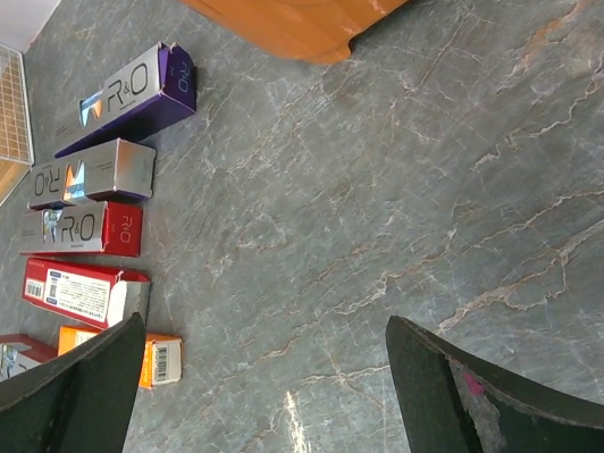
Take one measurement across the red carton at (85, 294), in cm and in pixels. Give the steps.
Actual span ~ 5.1 cm
Edge pixels: (82, 320), (89, 266)
Span in pixels = sqrt((89 - 82)**2 + (320 - 266)**2) = 54 px
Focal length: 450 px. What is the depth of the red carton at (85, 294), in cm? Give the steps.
Distance from the camera = focal length * actual span / span in pixels = 450 * 5.1 / 54 = 42.5 cm
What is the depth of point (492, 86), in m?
0.24
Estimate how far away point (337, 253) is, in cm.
29.4
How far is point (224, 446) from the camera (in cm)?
34.4
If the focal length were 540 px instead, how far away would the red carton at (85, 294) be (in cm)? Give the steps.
Distance from the camera = focal length * actual span / span in pixels = 540 * 5.1 / 54 = 51.0 cm
